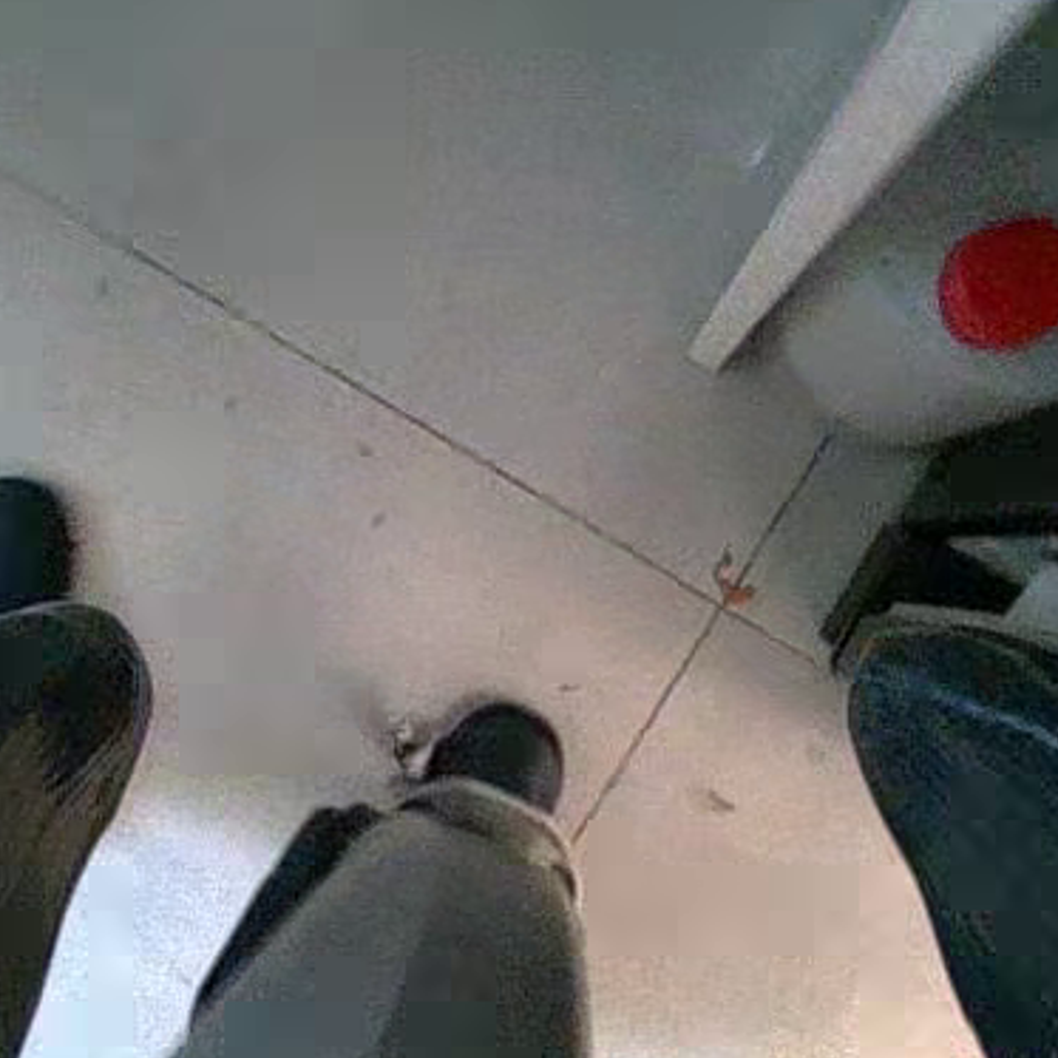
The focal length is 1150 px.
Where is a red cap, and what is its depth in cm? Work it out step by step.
Location: (977, 307)
Endpoints: (1000, 223), (1024, 343)
Span in the image = √((1024 − 1000)² + (343 − 223)²) = 122 px
Real span ≈ 4.7 cm
Distance from the camera = focal length × real span / span in the image = 1150 × 4.7 / 122 = 44.3 cm
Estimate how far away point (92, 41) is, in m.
0.623
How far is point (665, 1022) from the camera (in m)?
0.618
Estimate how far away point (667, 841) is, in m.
0.612
